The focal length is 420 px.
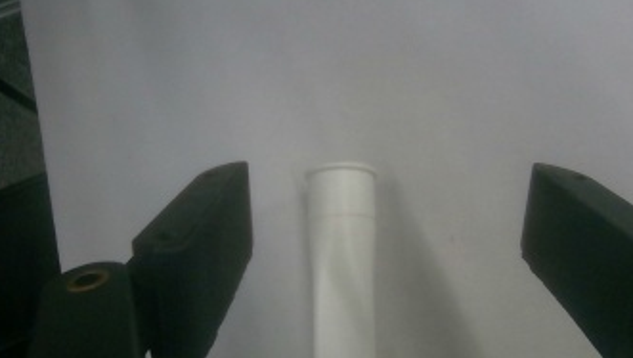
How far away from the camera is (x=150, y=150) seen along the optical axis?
7.27 inches

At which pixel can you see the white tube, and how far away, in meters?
(345, 263), 0.136 meters

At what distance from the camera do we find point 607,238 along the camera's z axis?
0.230 ft

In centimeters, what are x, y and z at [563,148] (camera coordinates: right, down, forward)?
(10.2, -1.3, 16.3)

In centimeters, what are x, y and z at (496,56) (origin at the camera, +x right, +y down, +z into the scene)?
(8.2, -5.6, 18.0)

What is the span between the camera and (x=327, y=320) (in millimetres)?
132

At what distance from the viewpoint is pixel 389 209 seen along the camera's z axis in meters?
0.164

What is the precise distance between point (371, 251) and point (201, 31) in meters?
0.136

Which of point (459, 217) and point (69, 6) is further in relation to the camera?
point (69, 6)

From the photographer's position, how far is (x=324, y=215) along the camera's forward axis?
0.467ft

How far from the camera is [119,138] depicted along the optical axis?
0.188 m

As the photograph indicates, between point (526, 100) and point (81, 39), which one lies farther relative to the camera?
point (81, 39)

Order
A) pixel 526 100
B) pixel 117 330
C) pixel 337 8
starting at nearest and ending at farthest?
pixel 117 330, pixel 526 100, pixel 337 8

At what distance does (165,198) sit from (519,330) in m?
0.145

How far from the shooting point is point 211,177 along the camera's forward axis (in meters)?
0.095

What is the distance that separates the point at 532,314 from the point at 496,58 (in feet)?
0.359

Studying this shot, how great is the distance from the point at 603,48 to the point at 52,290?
0.216 meters

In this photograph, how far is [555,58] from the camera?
0.580 ft
